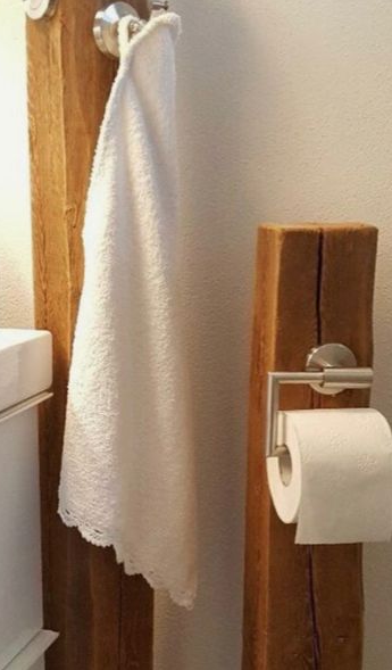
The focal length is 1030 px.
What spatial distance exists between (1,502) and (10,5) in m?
0.64

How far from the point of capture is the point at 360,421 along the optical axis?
107cm

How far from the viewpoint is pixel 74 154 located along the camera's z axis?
1162 mm

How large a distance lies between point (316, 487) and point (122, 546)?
0.84ft

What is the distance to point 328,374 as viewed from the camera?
3.65 ft

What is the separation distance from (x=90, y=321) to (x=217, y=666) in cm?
56

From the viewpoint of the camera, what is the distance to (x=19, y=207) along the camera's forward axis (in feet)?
4.48

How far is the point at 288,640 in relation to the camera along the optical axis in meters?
1.19

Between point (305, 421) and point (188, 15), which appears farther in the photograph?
point (188, 15)

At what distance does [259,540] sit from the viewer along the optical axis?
120cm

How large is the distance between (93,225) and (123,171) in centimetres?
7

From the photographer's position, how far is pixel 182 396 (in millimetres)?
1175

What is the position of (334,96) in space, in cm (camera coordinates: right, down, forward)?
(16, -28, 125)

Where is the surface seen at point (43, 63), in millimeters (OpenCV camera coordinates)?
(-170, -301, 1157)

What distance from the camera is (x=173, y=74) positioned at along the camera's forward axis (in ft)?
3.76

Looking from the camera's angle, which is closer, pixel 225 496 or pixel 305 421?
pixel 305 421

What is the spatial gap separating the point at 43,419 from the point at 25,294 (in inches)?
9.2

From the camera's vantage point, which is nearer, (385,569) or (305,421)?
(305,421)

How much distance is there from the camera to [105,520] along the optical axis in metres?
1.12

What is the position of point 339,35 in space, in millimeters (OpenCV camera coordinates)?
(165, -345, 1234)

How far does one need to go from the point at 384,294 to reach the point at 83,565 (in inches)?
19.1
